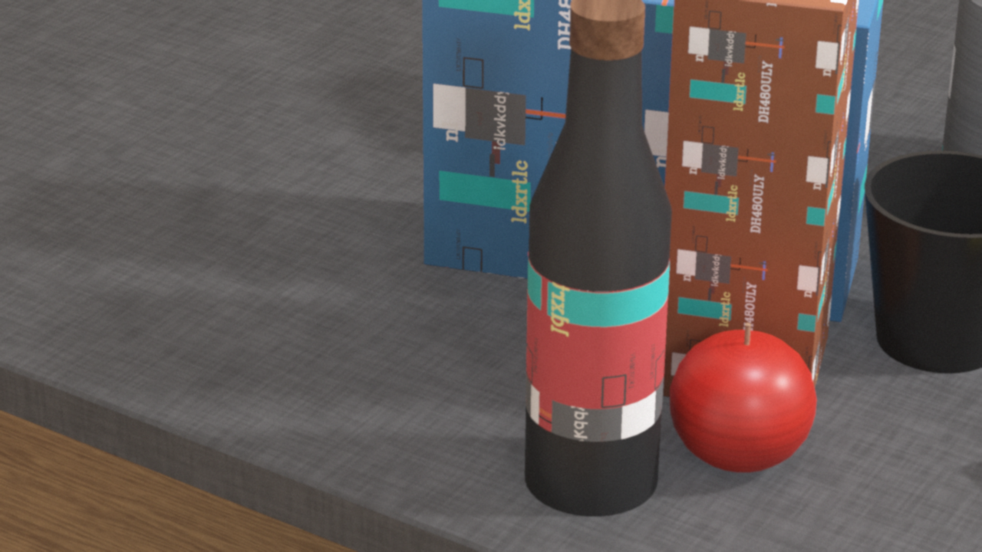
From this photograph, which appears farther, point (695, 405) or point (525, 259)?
point (525, 259)

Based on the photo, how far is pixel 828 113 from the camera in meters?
1.06

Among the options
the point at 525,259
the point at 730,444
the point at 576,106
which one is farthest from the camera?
the point at 525,259

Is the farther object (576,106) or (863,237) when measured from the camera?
(863,237)

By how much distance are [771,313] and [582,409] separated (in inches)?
4.80

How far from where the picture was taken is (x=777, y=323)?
1.12 m

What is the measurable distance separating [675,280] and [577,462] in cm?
11.1

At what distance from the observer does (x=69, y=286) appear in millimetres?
1239

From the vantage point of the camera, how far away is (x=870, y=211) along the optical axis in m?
1.15

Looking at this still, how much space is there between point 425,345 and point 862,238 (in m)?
0.25

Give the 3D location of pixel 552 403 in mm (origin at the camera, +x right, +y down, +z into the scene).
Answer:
(27, 55, 1050)

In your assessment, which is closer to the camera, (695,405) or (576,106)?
(576,106)

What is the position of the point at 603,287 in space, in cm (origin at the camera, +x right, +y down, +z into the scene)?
(4.7, 0.5, 101.3)

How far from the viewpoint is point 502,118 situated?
3.953ft

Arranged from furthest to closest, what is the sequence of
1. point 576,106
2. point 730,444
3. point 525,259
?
point 525,259 → point 730,444 → point 576,106

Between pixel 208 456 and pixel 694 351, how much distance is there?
0.23m

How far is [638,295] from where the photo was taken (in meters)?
1.02

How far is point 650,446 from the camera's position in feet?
3.50

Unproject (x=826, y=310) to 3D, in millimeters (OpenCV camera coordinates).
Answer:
(161, 16, 1169)

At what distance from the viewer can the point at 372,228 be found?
1293mm

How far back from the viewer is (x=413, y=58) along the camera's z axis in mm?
1473

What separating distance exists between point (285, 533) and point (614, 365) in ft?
4.16

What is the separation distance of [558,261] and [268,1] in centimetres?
58.1
